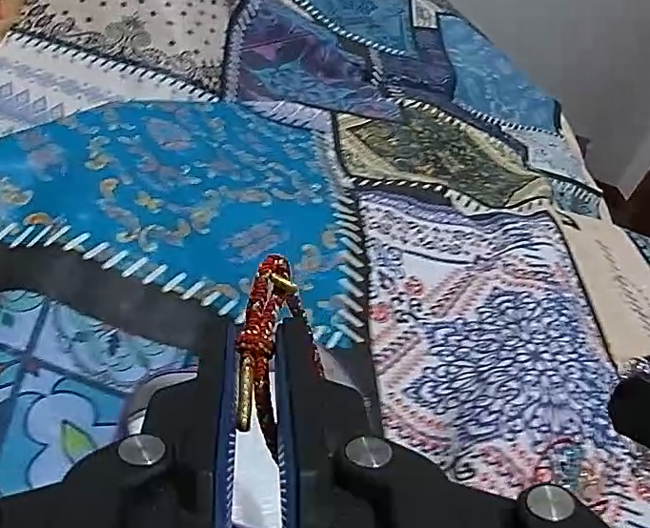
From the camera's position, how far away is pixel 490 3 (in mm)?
1573

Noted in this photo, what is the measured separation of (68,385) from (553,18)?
184.2 centimetres

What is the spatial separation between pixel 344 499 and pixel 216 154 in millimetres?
317

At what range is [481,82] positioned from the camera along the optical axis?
80.0 cm

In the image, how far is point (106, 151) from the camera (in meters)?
0.298

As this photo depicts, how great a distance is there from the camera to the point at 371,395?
29.0 centimetres

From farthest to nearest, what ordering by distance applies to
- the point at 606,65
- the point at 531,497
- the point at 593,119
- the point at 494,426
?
the point at 593,119, the point at 606,65, the point at 494,426, the point at 531,497

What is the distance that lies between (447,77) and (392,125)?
28.7cm

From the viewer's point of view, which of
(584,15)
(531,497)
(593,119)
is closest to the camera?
(531,497)

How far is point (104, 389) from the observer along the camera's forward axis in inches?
8.83

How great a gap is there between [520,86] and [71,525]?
885 mm

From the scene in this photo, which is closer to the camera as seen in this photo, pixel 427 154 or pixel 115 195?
pixel 115 195

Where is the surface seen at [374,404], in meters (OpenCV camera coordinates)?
(0.025, 0.070, 0.285)

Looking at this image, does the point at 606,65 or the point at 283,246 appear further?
the point at 606,65

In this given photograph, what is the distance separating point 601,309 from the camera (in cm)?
37.8

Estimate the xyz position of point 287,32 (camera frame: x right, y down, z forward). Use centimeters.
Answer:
(-4.1, -27.1, 65.2)

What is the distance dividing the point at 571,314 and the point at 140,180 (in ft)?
0.864

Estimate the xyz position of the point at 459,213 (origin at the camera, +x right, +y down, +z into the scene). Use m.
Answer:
(0.101, -0.036, 0.429)

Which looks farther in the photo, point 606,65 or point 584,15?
point 606,65

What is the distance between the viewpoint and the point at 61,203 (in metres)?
0.263

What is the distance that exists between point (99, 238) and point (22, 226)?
0.038m

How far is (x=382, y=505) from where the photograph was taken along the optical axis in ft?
0.244

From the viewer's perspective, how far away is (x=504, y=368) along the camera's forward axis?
294 mm
